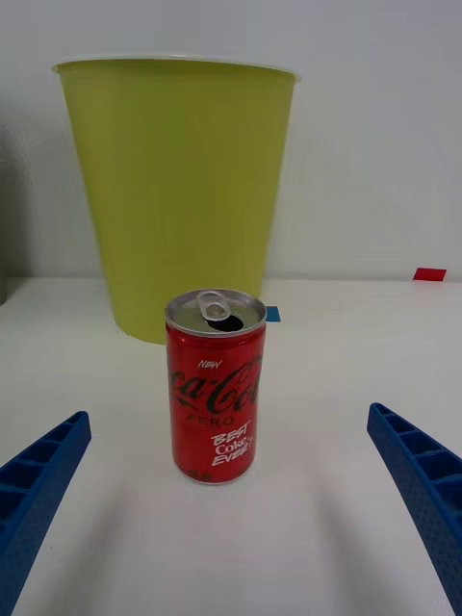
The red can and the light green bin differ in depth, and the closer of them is the red can.
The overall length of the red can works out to eleven centimetres.
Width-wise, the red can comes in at five centimetres.
